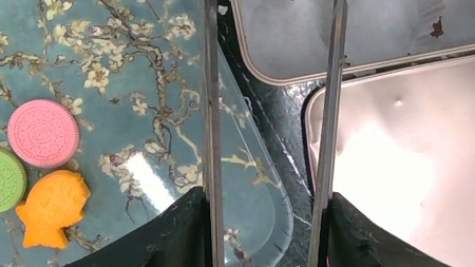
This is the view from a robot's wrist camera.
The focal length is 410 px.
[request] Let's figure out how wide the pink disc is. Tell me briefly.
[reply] 0.045 m
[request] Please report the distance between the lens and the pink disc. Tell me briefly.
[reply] Roughly 0.267 m.
